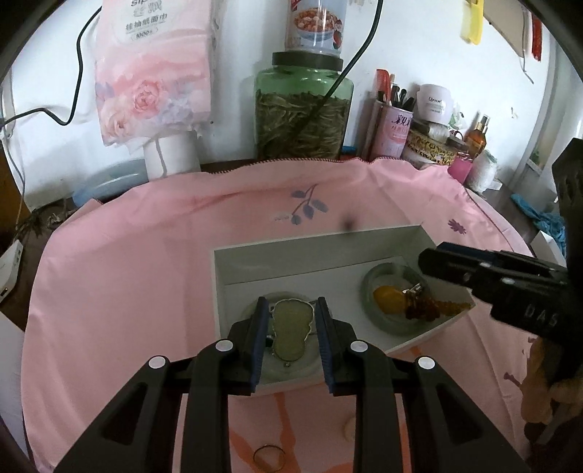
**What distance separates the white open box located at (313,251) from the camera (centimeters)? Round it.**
17

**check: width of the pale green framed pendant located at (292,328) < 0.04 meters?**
Yes.

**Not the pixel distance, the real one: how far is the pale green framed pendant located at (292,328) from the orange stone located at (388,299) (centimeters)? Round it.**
8

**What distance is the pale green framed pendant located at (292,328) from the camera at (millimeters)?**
140

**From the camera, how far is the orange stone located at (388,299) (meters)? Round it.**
0.16

